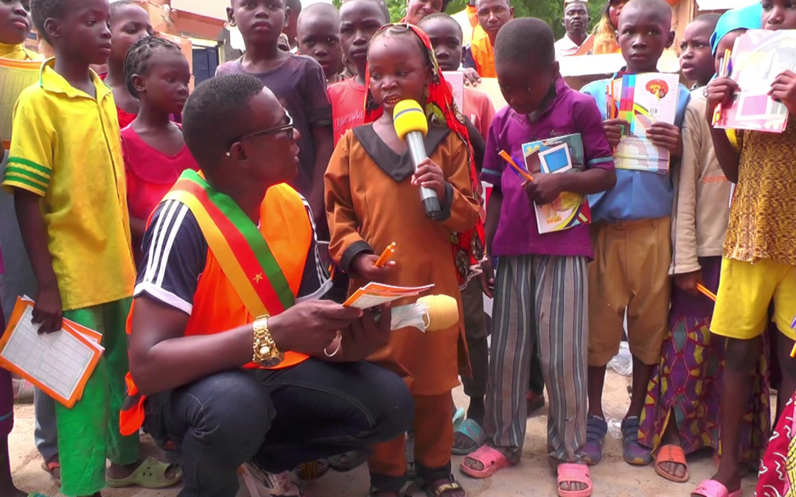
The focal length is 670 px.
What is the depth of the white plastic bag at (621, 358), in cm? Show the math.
Edges: (622, 341), (622, 375)
Actual size ~ 21.2 cm
Size in the image = 375 - 341 = 34 px
Distance from the camera = focal length * actual size / size in the image = 670 * 21.2 / 34 = 417.8 cm
